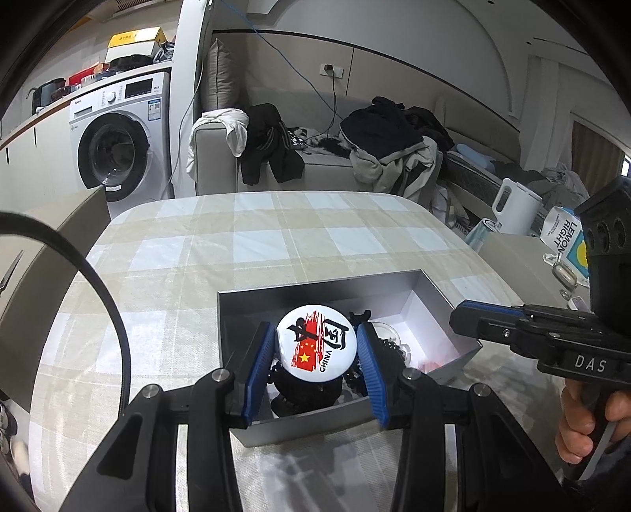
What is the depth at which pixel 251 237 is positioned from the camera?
343 mm

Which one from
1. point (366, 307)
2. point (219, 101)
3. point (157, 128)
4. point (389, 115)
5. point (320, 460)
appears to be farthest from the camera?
point (389, 115)

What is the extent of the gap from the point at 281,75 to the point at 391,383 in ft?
6.04

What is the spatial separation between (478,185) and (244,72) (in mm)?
1924

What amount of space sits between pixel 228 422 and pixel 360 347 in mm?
71

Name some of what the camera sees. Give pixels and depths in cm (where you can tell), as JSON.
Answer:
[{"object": "round white badge", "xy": [316, 344], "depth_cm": 11.7}, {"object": "white kettle", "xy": [512, 209], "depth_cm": 68.5}, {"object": "washing machine", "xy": [114, 150]}, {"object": "carton", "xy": [564, 236]}, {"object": "grey open box", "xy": [315, 290], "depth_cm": 19.0}]

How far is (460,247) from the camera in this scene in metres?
0.41

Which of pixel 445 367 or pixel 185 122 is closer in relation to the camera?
pixel 445 367

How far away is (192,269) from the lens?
0.895ft

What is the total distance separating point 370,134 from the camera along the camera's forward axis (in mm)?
1134

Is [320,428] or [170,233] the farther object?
[170,233]

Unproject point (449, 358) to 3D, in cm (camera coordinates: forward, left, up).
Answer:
(18.6, -12.2, -8.2)

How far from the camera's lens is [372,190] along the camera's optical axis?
1.20 m

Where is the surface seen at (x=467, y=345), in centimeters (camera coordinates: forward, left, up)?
(16.7, -12.8, -6.4)

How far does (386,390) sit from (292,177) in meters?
1.07

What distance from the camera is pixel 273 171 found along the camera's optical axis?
1003 mm

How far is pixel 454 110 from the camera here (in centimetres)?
163.4

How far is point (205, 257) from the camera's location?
293 mm
